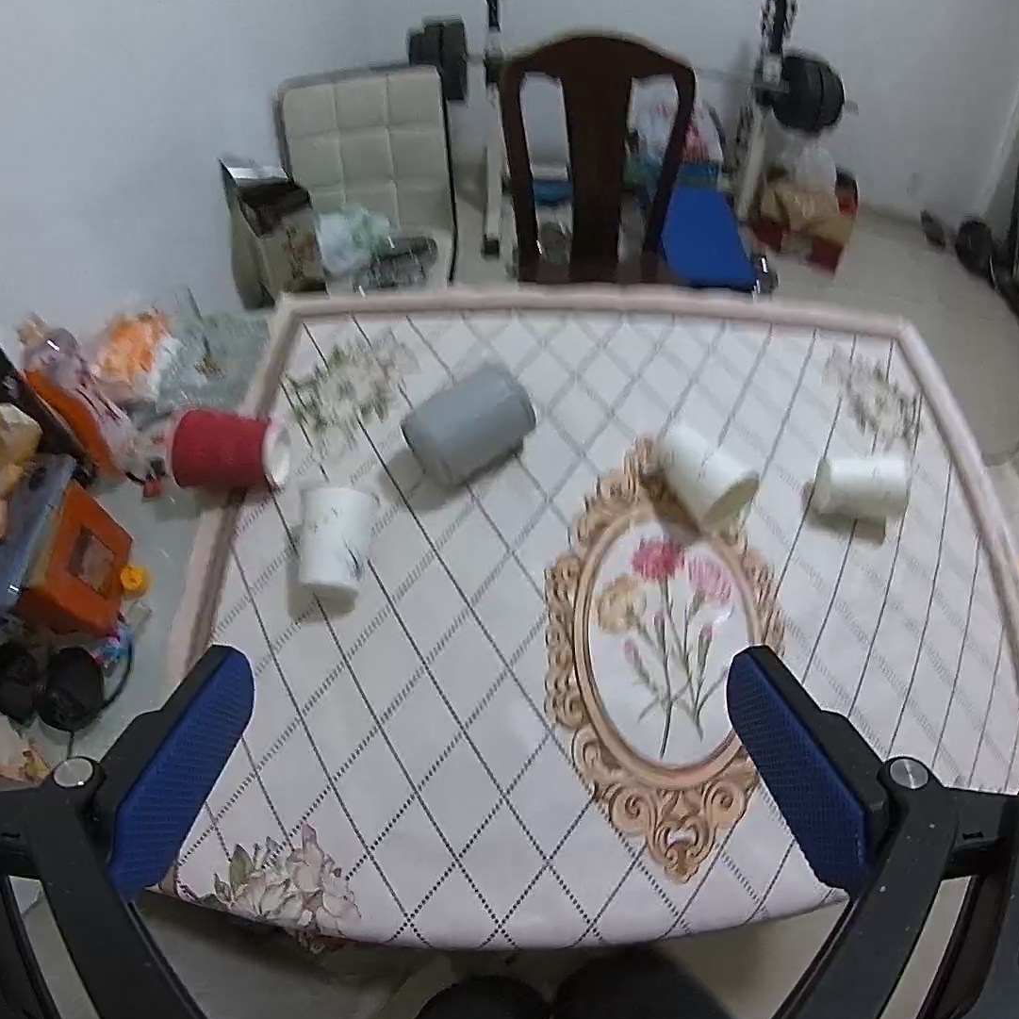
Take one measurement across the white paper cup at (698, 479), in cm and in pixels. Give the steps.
Physical size ~ 6.0 cm
Edges: (682, 505), (719, 448)
Apparent size = sqrt((719 - 682)**2 + (505 - 448)**2) = 68 px
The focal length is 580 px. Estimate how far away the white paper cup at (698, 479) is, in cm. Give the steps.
Distance from the camera = focal length * physical size / apparent size = 580 * 6.0 / 68 = 51.2 cm
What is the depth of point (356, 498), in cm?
48.7
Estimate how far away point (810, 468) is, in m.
0.551
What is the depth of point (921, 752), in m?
0.374
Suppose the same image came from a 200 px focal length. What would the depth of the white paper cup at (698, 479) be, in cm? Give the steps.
Distance from the camera = focal length * physical size / apparent size = 200 * 6.0 / 68 = 17.6 cm
